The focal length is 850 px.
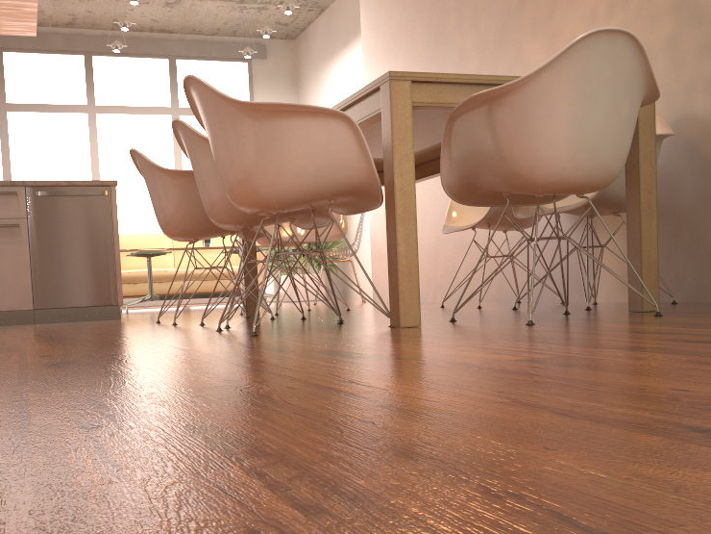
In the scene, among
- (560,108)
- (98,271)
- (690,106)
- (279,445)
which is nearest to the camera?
(279,445)

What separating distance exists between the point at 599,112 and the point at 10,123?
8.90 metres

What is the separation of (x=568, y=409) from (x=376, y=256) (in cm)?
639

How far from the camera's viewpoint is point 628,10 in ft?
14.1

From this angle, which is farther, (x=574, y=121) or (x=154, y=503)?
(x=574, y=121)

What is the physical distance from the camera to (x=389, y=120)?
2.75 m

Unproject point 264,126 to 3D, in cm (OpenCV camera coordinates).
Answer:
(-29, -44, 271)

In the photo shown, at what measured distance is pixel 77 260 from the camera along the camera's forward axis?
211 inches

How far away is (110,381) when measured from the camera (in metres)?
1.40

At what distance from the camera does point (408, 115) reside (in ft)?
9.07

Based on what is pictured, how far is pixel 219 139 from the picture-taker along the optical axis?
2.83 metres

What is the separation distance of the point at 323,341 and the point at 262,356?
45 centimetres

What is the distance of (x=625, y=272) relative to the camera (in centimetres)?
434

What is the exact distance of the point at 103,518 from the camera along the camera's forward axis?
20.5 inches

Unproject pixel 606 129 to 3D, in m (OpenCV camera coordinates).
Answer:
(0.77, -0.42, 2.69)

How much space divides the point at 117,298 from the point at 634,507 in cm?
558

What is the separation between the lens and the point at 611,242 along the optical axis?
4.43 meters

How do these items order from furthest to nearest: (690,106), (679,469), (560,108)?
(690,106) → (560,108) → (679,469)

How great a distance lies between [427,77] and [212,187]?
3.56 feet

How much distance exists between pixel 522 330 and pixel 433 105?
0.87m

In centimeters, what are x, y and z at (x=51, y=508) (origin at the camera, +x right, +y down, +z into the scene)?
(-20, 16, 55)

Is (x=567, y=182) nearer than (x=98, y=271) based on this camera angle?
Yes

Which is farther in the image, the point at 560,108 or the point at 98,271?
the point at 98,271
